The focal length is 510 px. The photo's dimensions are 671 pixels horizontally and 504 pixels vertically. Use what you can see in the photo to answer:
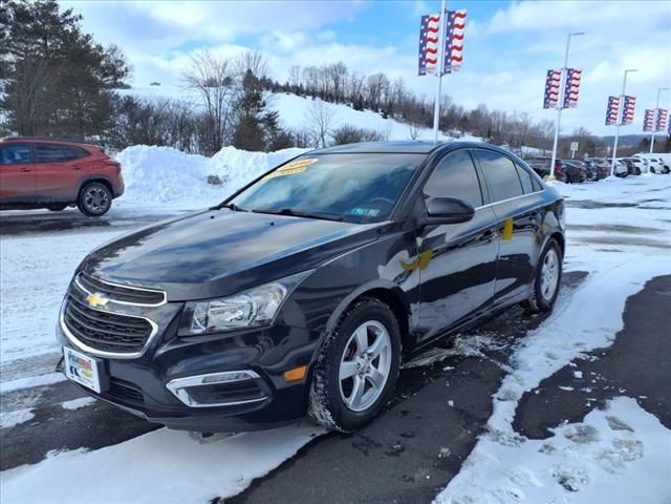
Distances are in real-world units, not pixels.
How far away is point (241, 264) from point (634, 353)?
11.3 feet

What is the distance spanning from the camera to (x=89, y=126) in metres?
33.5

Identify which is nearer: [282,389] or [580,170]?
[282,389]

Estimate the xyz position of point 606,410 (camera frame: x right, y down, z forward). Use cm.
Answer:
(172, 100, 323)

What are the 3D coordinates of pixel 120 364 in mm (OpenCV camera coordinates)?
(-1041, 545, 2455)

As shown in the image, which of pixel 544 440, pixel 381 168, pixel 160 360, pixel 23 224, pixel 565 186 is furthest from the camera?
pixel 565 186

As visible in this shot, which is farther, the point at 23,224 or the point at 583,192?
the point at 583,192

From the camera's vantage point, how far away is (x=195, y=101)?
4156cm

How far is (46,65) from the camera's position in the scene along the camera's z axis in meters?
28.5

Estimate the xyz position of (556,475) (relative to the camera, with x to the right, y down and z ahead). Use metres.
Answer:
(1.10, 1.11, 2.54)

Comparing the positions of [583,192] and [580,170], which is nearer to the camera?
[583,192]

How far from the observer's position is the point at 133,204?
1453 cm

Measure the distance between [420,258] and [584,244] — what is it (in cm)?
727

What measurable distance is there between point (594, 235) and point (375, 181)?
8.59 meters

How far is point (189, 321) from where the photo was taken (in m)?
2.40

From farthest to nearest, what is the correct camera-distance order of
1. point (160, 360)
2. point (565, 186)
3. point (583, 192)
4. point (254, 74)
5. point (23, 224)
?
point (254, 74)
point (565, 186)
point (583, 192)
point (23, 224)
point (160, 360)

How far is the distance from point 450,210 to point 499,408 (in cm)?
130

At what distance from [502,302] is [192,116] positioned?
38.5m

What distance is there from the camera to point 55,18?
31.6 meters

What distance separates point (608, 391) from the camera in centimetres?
350

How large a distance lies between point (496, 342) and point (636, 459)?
170cm

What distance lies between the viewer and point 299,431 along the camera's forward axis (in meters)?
2.95

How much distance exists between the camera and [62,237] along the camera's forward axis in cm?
884
